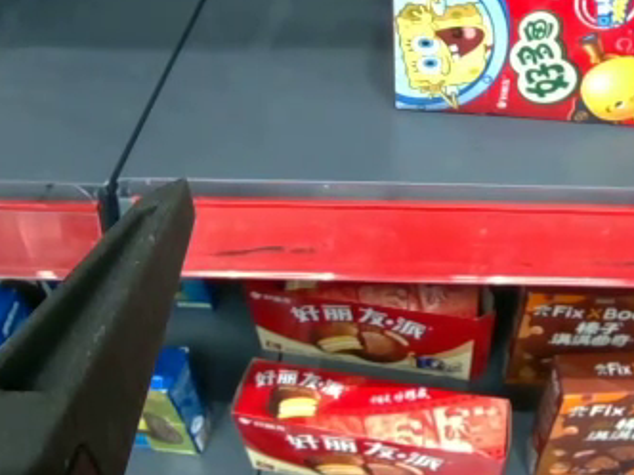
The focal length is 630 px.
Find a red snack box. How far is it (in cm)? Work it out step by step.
Pixel: (405, 327)
Edge pixels: (256, 322), (491, 334)
Apparent size = √((491 − 256)² + (334 − 322)²) = 235 px
True size ≈ 27.5 cm
Depth = focal length × true size / apparent size = 630 × 27.5 / 235 = 73.7 cm
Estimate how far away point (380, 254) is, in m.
0.332
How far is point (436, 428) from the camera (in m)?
0.627
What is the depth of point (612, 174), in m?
0.315
